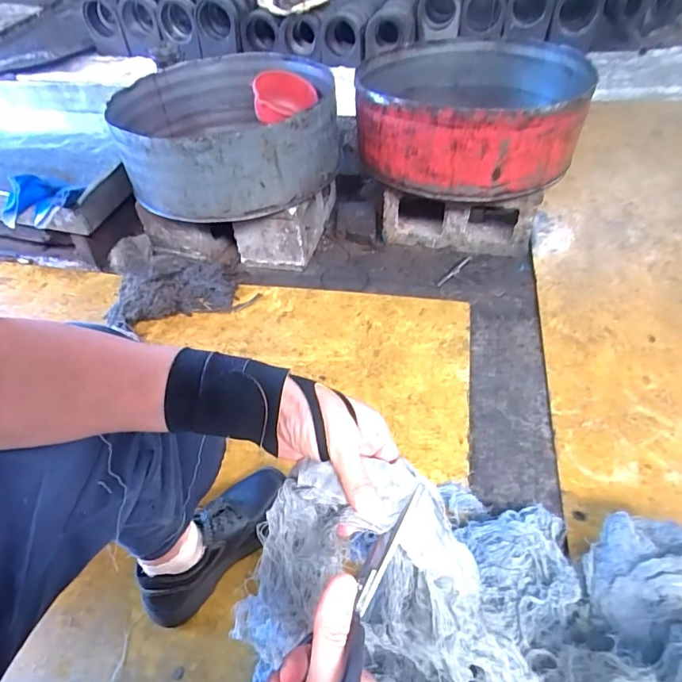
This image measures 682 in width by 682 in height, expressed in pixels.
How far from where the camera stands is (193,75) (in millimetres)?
1310

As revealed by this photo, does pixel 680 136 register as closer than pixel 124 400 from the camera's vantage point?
No

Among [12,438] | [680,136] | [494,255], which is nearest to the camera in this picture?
[12,438]

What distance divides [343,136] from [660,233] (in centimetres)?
101.3

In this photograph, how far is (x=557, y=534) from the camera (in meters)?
0.69

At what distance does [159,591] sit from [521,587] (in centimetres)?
49.1

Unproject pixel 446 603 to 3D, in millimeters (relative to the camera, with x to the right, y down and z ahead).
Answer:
(80, 199, 345)

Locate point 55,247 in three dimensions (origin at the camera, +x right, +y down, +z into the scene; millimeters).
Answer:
(-797, -263, 1275)

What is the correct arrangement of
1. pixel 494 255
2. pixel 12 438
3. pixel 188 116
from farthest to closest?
pixel 188 116, pixel 494 255, pixel 12 438

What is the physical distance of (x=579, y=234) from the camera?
1216mm

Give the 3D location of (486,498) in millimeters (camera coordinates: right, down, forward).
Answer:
(242, 261, 757)

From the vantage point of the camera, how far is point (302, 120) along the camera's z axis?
978 millimetres

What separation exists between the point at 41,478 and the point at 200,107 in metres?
1.27

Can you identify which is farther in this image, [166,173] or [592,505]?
[166,173]

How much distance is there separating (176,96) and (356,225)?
651 mm

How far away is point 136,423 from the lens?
321 millimetres

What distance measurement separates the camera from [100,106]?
169.4cm

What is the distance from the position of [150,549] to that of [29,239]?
1.08 metres

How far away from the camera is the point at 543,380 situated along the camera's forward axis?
2.971 ft

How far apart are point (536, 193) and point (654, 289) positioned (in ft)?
1.16

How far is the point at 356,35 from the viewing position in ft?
7.24

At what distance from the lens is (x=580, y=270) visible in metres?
1.11

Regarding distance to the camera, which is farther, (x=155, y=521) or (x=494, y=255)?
(x=494, y=255)
